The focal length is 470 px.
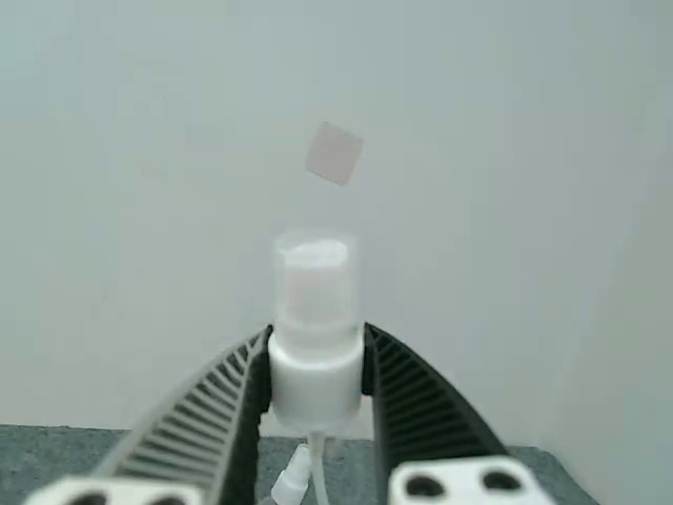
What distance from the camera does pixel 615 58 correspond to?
0.61 metres

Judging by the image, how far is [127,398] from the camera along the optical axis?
21.23 inches

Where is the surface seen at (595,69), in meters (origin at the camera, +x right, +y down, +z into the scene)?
(0.334, -0.237, 0.608)

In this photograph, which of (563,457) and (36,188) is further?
(563,457)

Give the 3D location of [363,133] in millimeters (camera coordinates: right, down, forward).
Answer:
(33, -139, 536)

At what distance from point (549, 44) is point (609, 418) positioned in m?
0.54

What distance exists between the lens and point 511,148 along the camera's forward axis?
60.6 centimetres

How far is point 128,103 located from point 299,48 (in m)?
0.17

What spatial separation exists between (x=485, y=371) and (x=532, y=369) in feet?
0.30

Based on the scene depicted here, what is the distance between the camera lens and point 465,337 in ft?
2.24

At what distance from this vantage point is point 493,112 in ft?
1.91

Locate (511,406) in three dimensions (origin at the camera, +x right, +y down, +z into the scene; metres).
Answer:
(0.286, 0.243, 0.767)

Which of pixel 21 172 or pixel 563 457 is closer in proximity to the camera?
pixel 21 172

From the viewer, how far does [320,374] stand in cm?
11.1

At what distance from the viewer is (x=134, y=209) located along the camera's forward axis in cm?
47.9

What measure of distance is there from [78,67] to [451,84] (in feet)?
1.27

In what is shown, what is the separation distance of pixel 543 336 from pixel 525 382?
8.3 centimetres

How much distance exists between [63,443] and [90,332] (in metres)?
0.12

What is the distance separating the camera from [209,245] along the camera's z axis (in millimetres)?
514

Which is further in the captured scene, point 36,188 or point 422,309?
point 422,309

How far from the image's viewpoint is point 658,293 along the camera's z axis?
66.4 centimetres
